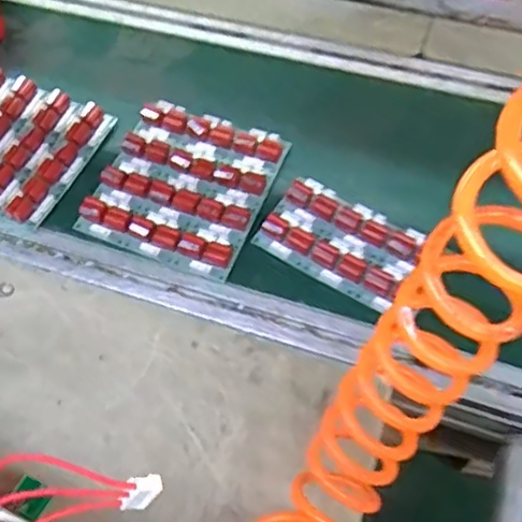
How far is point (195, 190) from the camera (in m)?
0.696
